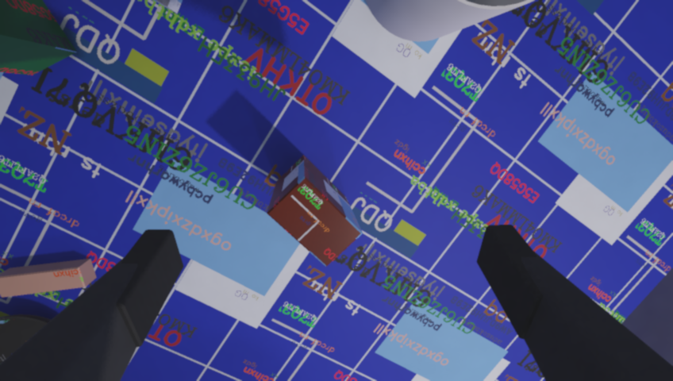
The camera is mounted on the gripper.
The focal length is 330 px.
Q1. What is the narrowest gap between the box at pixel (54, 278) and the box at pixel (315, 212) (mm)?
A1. 148 millimeters

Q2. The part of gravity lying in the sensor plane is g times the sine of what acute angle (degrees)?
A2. 16°

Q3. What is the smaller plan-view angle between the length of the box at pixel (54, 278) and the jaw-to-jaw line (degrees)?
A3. 5°

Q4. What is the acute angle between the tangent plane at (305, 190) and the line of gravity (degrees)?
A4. 90°

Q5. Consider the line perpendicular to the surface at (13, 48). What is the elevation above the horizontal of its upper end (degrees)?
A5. 0°

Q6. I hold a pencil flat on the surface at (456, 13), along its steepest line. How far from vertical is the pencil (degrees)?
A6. 2°

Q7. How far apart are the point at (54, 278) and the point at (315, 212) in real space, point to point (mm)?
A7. 199 millimeters

